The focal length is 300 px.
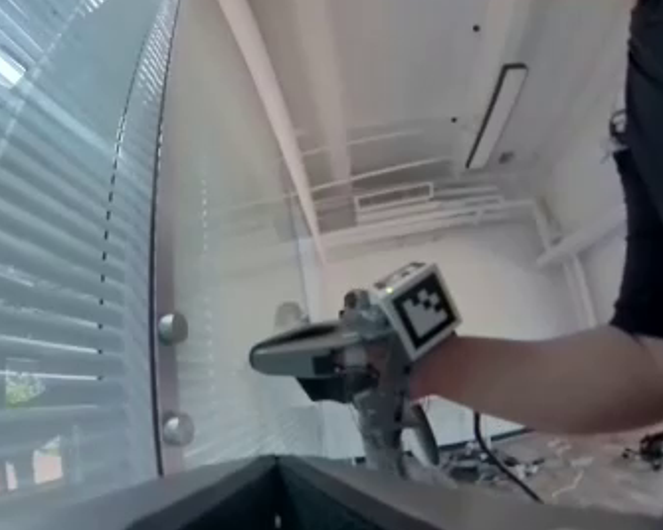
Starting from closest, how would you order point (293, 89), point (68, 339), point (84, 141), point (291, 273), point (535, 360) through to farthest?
point (68, 339) → point (84, 141) → point (535, 360) → point (291, 273) → point (293, 89)

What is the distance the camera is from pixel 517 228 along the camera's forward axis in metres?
3.849

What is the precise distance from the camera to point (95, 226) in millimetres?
209

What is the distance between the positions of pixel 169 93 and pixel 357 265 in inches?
136.19

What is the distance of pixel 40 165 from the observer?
0.159 meters

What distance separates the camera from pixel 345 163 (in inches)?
138.11

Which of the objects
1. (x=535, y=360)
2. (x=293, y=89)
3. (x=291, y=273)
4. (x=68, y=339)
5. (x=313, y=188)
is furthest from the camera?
(x=313, y=188)

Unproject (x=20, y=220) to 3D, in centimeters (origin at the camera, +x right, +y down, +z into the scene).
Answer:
(-20.6, -4.0, 13.6)

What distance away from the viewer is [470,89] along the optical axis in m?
2.783

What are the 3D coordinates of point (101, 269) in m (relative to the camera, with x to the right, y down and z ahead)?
(-0.192, -0.001, 0.205)

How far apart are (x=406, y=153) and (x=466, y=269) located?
1559 millimetres

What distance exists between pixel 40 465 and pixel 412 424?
0.321 m

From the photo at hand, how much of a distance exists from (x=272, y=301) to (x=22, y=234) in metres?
0.645

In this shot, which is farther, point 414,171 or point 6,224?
point 414,171

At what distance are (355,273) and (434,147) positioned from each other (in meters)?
1.783

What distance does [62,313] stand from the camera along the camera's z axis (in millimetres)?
156

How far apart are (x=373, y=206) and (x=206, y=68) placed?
120.89 inches

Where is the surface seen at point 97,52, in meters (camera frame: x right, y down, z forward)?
(-0.245, -0.258, 0.242)

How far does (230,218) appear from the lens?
57.0 centimetres

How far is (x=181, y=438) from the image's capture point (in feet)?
0.723

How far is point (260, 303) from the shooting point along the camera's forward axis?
0.657m

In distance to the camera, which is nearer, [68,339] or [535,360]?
[68,339]
